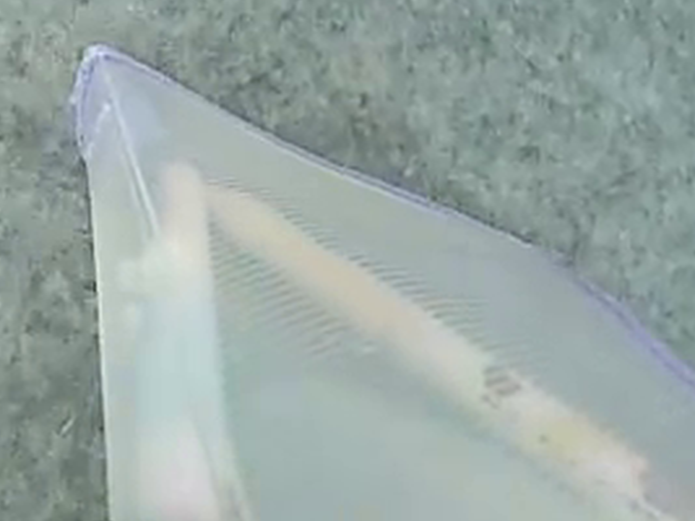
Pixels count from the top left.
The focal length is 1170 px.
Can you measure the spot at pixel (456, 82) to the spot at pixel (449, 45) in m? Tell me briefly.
~0.01 m

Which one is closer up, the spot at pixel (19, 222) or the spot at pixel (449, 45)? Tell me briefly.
the spot at pixel (19, 222)

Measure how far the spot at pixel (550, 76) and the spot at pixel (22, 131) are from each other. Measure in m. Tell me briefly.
roughly 0.15 m

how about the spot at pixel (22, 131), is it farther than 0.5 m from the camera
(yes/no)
no

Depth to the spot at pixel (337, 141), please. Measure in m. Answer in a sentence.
I'd say 0.31 m.

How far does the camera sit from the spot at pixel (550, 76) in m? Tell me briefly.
0.34 m or so.

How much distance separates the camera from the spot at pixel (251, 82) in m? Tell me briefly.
0.30 m or so.

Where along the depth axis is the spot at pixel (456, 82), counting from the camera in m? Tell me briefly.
Approximately 0.33 m.

